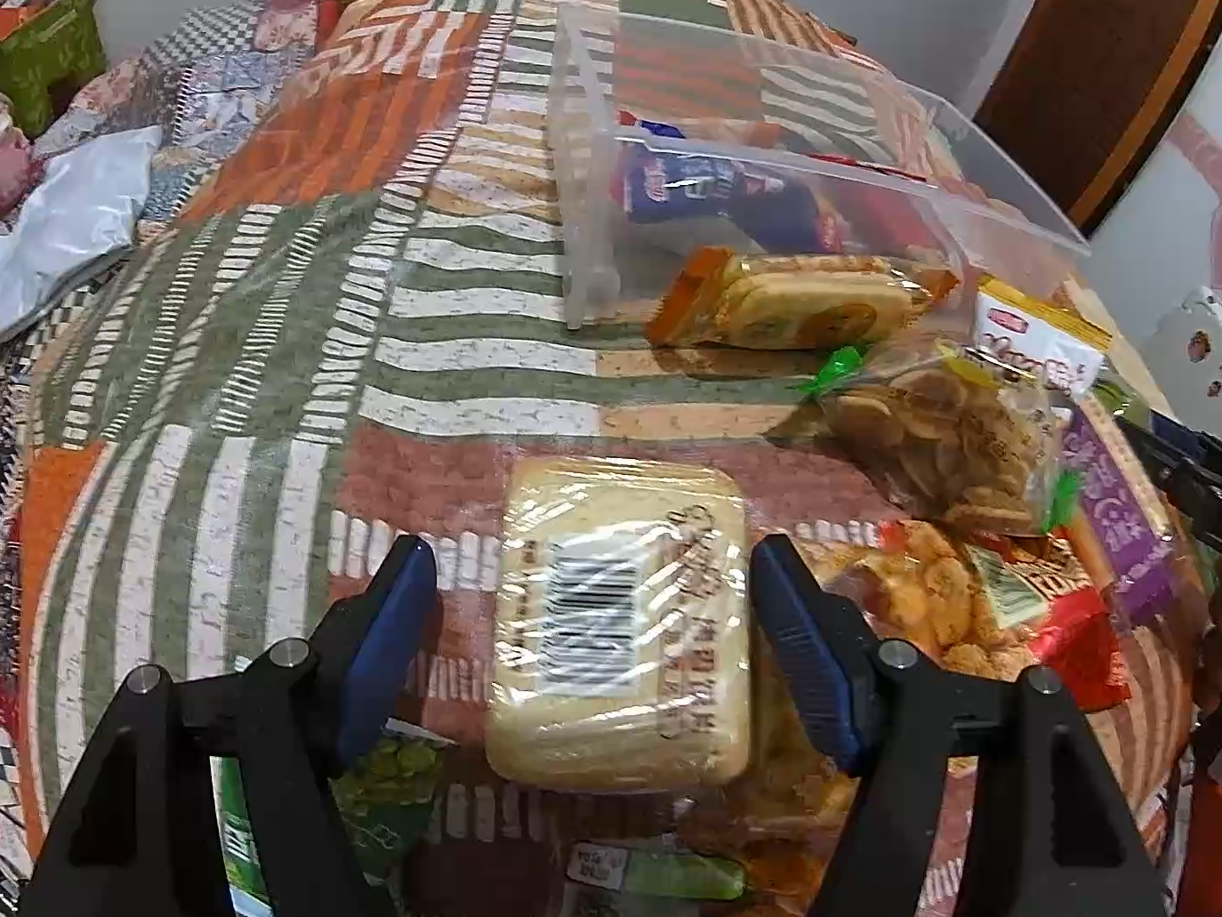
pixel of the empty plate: Empty plate not found.
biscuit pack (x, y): (806, 297)
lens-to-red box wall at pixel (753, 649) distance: No red box wall in view.
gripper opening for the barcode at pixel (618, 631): 2 centimeters.
